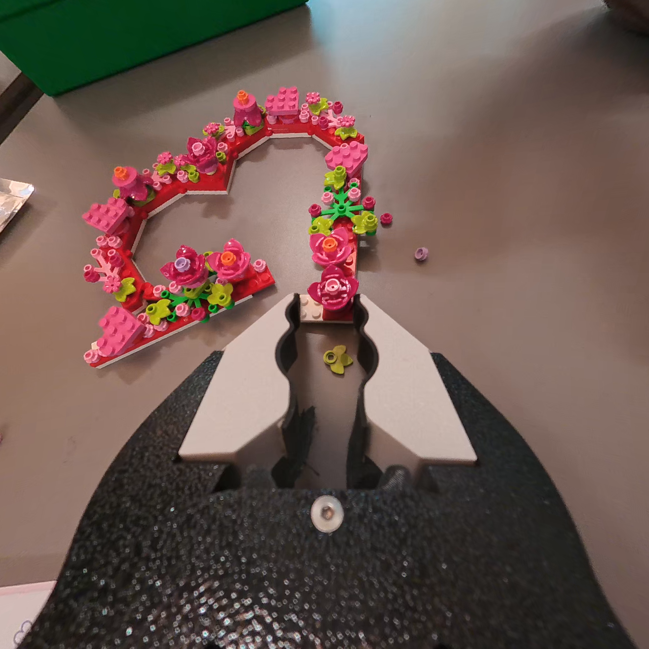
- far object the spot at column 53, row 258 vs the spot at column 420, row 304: The spot at column 53, row 258
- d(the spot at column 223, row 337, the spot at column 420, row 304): 11.6 cm
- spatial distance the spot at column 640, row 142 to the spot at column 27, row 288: 42.0 cm
